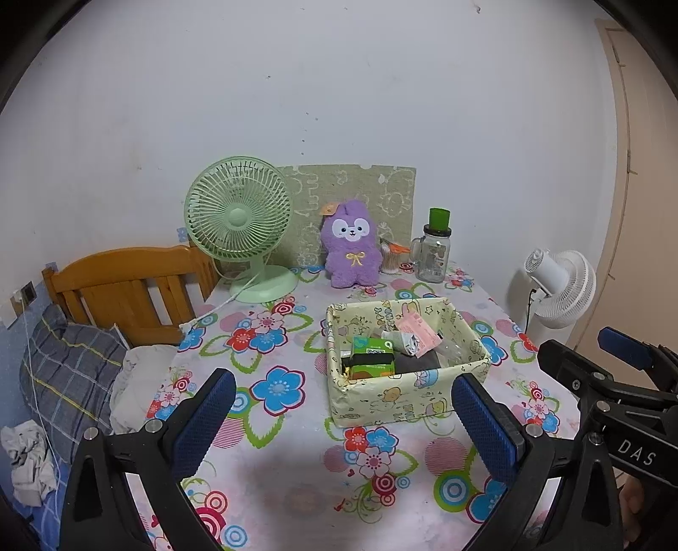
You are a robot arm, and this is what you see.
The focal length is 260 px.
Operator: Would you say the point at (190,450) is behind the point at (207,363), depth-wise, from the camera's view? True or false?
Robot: False
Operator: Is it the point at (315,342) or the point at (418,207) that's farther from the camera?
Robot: The point at (418,207) is farther.
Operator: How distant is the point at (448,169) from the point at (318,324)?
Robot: Close to 22.0 inches.
